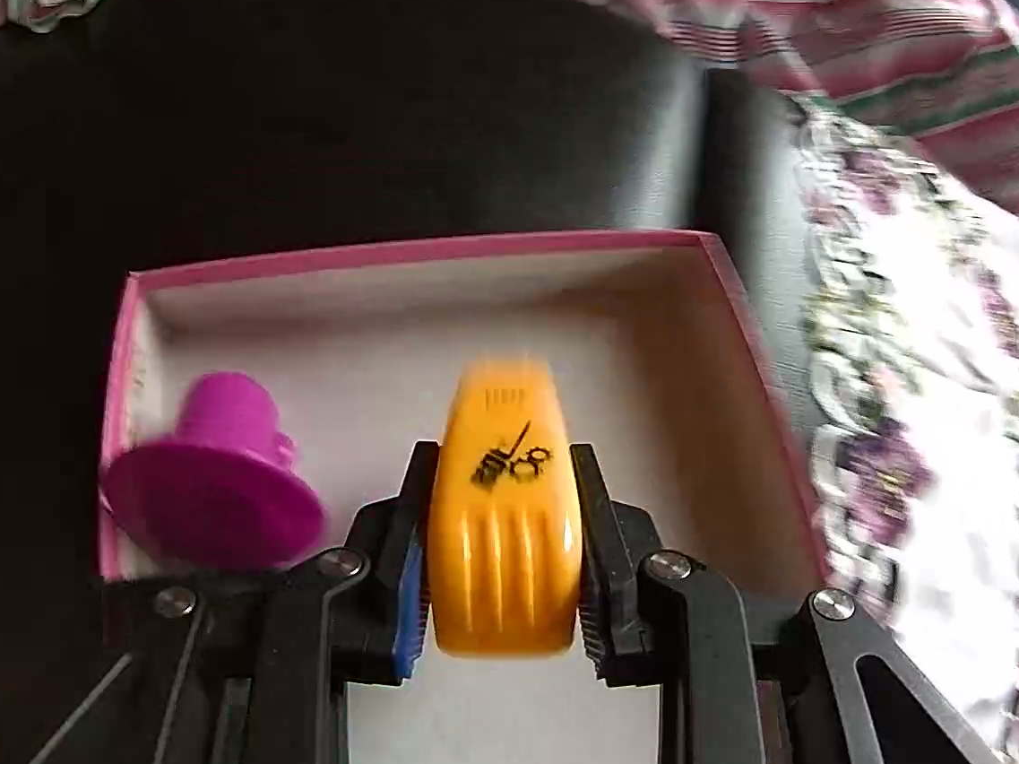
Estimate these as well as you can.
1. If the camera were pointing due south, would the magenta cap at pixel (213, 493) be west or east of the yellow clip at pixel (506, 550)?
East
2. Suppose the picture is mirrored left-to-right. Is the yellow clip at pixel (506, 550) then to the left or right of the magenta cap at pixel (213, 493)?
Left
